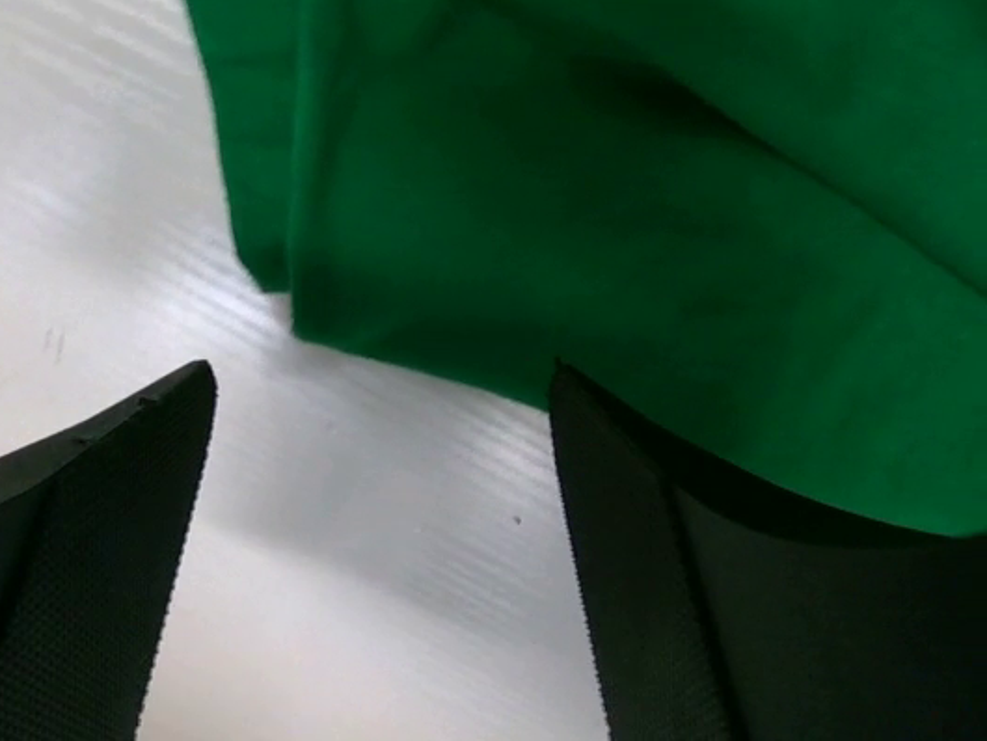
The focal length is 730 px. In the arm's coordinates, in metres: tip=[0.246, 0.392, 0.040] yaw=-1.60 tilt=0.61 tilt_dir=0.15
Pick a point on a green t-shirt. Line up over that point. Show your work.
Green t-shirt: pixel (624, 112)
Spot straight below the gripper: (394, 346)
Error right in the picture ≈ 0.048 m
Error up in the picture ≈ 0.053 m
Picture right, in the arm's axes = (cos(yaw), sin(yaw)) = (cos(-1.60), sin(-1.60)) = (-0.029, -1.000)
Picture up, in the arm's axes = (-sin(yaw), cos(yaw)) = (1.000, -0.029)
Move = error right × picture right + error up × picture up = 0.048 × (-0.029, -1.000) + 0.053 × (1.000, -0.029) = (0.052, -0.050) m
Goal = tip + move = (0.246, 0.392) + (0.052, -0.050) = (0.298, 0.342) m
Distance to move = √(0.052² + (-0.050)²) = 0.072 m
Lined up to begin with (within 0.02 m)? 0.072 ≥ 0.02, so no
